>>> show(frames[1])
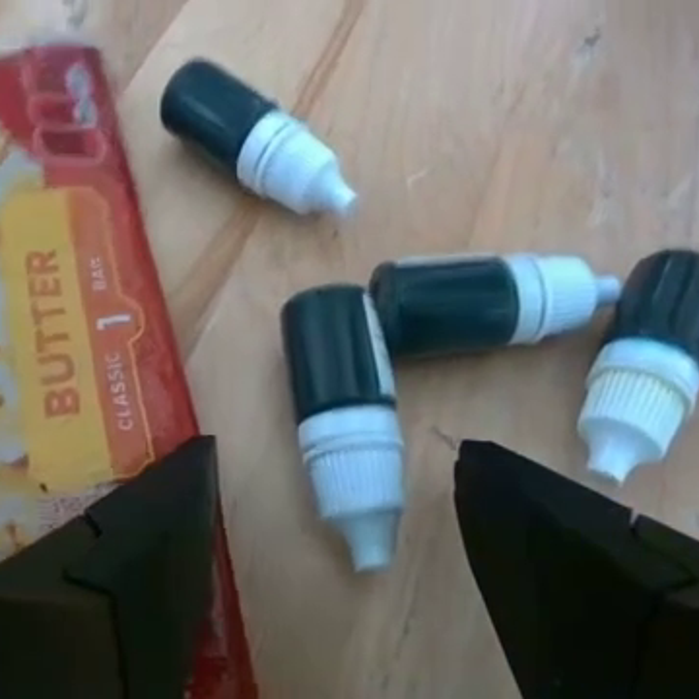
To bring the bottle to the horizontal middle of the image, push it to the right.
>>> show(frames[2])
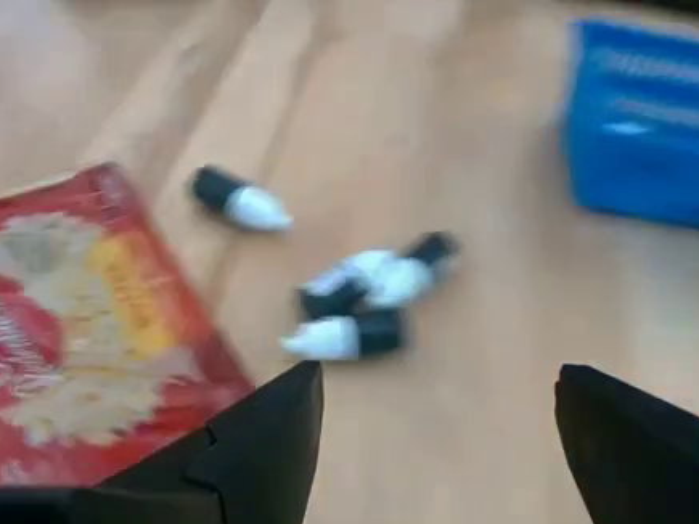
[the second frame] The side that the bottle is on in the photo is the left.
